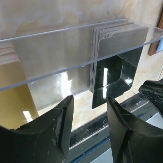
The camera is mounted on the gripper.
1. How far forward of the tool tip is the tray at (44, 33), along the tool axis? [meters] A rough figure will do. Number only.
0.03
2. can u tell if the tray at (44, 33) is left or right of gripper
left
